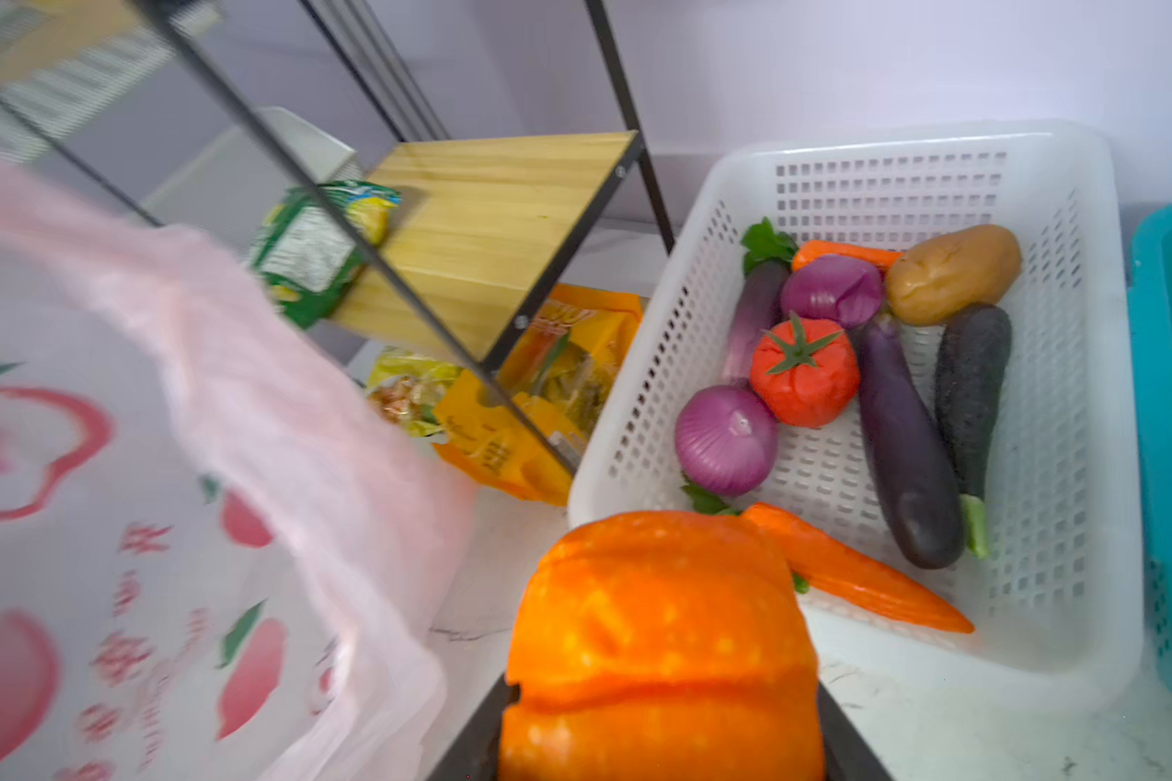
<question>Which sideways nudge to the orange pumpkin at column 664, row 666 is the risky one with the plain purple eggplant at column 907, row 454 nearby, right or left from the camera's view?
[A] right
[B] left</question>
<answer>A</answer>
<question>Does reaching the plain purple eggplant with the camera take a longer move than reaching the orange pumpkin?
[A] no
[B] yes</question>
<answer>B</answer>
<question>Which half of the frame is the worse place to drop a tool that must not touch the part of the white basket at column 1050, row 600, right or left?
[A] right
[B] left</question>
<answer>A</answer>
<question>If a pointer moved straight across the picture from left to right, would it pass the orange pumpkin before the plain purple eggplant?
[A] yes
[B] no</question>
<answer>A</answer>
<question>If a cord tied at the lens exactly reached the plain purple eggplant, would it be too short for the orange pumpkin?
[A] yes
[B] no</question>
<answer>B</answer>
